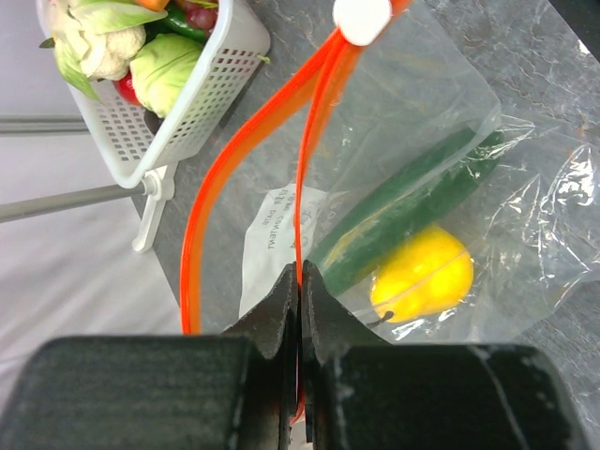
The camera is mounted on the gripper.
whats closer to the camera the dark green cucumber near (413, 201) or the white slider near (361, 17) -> white slider
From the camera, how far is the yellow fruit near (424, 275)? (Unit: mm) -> 248
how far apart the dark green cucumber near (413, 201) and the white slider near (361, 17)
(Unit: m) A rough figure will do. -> 0.15
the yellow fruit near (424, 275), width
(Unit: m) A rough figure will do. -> 0.08
